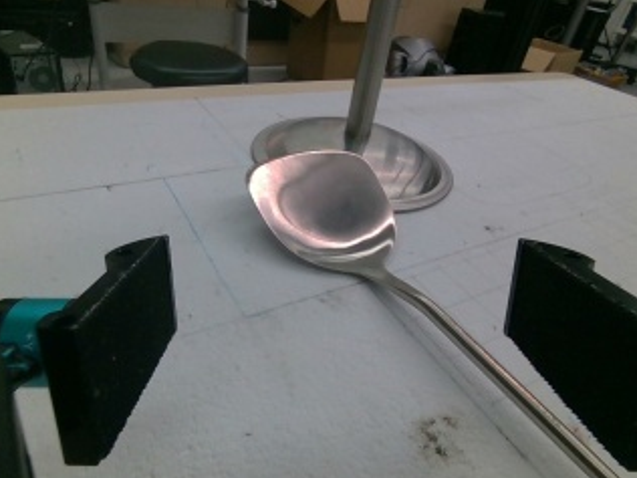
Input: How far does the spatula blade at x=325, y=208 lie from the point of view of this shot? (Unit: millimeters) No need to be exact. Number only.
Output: 247
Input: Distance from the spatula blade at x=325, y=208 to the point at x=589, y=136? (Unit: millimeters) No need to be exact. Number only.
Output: 366
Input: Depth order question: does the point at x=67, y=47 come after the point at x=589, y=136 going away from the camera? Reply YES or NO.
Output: YES
